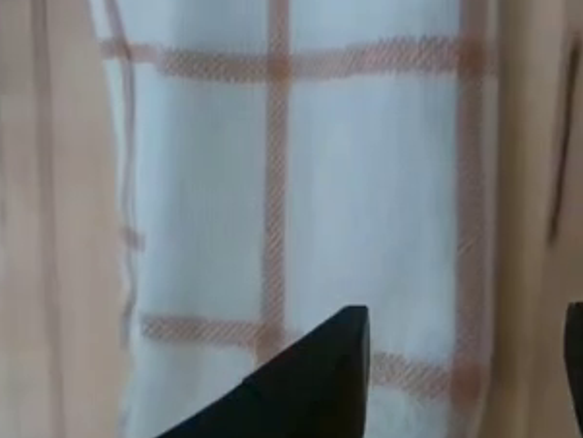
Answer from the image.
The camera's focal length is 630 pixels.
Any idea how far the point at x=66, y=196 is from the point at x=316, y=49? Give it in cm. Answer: 17.3
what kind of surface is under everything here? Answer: light wood-look surface
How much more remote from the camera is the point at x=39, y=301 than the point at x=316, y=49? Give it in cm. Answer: 18.0
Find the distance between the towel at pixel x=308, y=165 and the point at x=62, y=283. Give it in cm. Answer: 18.7
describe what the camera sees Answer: A white cloth with reddish-brown checked stripes lies on a light wood-look surface, with dark gripper fingers at the bottom and right.
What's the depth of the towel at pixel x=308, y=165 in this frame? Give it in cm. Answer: 15.6
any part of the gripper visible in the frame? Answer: Yes, dark gripper parts show at the bottom and right edge.
